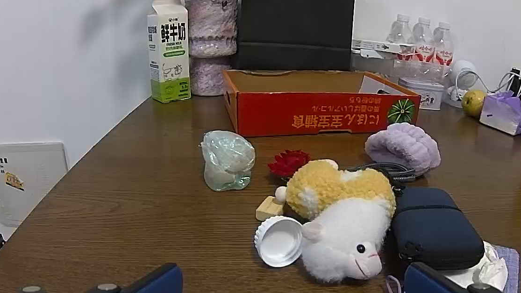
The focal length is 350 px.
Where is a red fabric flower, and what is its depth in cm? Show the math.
Location: (289, 161)
Edge pixels: (273, 176), (301, 150)
Apparent size = sqrt((301 - 273)^2 + (176 - 150)^2) = 38 px
Physical size ≈ 4.4 cm
Distance from the camera = focal length * physical size / apparent size = 350 * 4.4 / 38 = 40.5 cm
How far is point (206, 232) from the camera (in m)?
0.309
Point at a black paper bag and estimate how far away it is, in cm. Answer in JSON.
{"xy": [296, 13], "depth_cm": 70.4}
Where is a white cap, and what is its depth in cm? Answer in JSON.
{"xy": [280, 242], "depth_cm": 26.8}
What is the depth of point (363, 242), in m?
0.248
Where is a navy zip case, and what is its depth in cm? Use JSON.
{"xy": [434, 228], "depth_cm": 26.2}
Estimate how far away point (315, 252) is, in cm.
24.5
